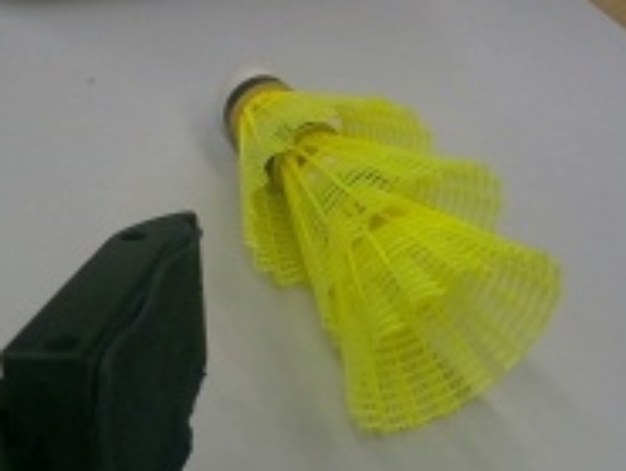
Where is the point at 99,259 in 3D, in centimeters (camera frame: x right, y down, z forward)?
(-2.4, 0.3, 8.7)

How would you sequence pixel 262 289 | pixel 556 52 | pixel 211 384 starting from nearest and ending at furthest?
pixel 211 384 → pixel 262 289 → pixel 556 52

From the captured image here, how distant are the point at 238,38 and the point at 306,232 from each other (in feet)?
0.440

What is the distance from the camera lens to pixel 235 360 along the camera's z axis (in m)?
0.208

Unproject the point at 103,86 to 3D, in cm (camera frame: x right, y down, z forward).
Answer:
(-7.5, -5.4, 27.2)

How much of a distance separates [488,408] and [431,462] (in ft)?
0.090

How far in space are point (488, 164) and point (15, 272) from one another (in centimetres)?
17.8

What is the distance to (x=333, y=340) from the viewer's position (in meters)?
0.217

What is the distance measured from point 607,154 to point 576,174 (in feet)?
0.088

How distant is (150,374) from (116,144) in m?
0.187

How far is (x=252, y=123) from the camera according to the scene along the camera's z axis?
0.236m

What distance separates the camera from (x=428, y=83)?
0.321 metres

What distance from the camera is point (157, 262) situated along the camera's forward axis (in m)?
0.086

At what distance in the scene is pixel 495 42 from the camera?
0.359m

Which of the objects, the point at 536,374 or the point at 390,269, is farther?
the point at 536,374

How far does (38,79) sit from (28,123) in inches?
0.92

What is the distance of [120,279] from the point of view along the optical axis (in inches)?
3.19

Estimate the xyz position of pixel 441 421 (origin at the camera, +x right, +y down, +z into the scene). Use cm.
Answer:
(3.7, 5.3, 20.9)

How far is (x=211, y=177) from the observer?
0.253 meters

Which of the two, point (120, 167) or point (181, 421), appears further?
point (120, 167)

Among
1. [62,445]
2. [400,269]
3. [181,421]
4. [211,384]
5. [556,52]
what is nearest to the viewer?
[62,445]

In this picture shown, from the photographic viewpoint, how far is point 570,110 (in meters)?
0.333

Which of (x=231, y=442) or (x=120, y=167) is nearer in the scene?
(x=231, y=442)
